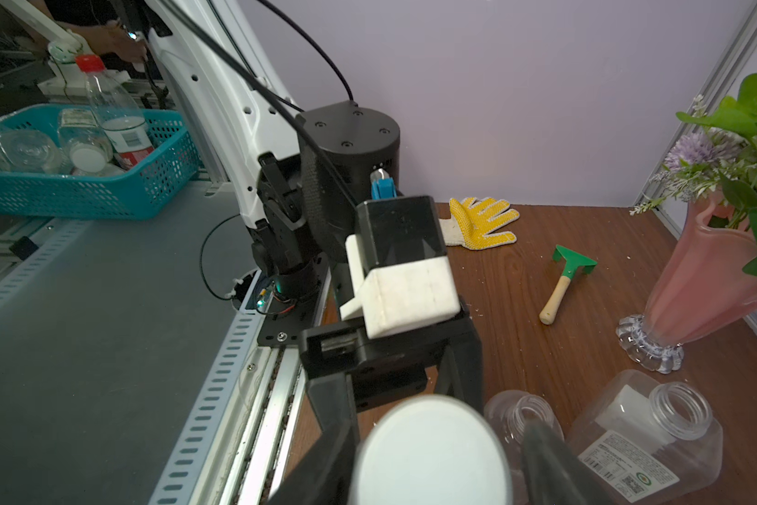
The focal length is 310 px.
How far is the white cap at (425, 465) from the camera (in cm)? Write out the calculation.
True size ≈ 3.6 cm
Endpoints: (355, 465), (507, 465)
Size in the image = 507 - 355 = 152 px
Depth = focal length × true size / size in the image = 310 × 3.6 / 152 = 7.3 cm
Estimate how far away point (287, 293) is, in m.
0.48
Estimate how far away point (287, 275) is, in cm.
44.8
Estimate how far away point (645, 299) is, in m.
0.55
